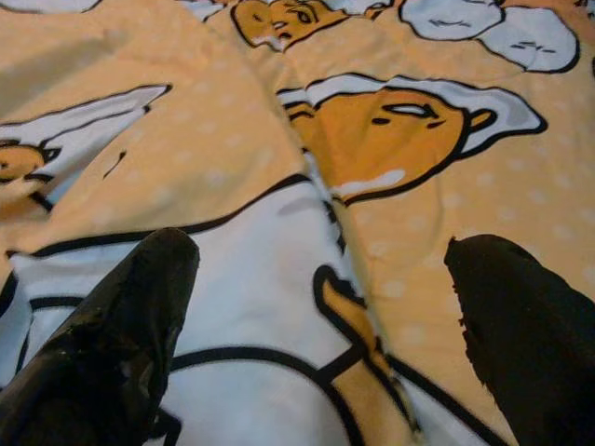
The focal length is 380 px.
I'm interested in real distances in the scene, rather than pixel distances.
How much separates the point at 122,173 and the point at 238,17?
267 millimetres

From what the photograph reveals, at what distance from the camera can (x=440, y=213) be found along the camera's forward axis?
0.215 m

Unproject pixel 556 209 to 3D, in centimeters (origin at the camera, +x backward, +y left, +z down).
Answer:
(-21.8, -15.0, -0.8)

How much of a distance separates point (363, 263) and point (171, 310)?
0.436 ft

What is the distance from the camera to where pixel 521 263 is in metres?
0.079

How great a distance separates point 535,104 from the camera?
0.276 meters

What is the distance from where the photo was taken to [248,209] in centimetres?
19.0

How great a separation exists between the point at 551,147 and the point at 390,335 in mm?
178

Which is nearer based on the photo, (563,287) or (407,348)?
(563,287)

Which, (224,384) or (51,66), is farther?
(51,66)

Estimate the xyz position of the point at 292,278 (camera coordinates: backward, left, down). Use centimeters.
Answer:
(-16.5, 0.2, 2.4)

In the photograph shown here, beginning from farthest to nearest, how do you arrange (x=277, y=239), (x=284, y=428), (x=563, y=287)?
(x=277, y=239) > (x=284, y=428) > (x=563, y=287)

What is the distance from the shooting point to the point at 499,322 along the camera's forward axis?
0.080 meters

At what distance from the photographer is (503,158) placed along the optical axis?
0.782ft

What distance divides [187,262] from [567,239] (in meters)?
0.208

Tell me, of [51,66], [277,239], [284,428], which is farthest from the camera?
[51,66]

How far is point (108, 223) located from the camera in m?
0.195

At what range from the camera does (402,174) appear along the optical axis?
9.24 inches

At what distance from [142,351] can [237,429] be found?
100 mm

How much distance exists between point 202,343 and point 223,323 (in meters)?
0.012

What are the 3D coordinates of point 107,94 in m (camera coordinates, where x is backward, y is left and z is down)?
(-0.321, 0.164, -0.111)

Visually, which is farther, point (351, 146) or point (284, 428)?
point (351, 146)

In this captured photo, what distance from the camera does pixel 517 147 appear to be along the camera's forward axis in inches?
9.64
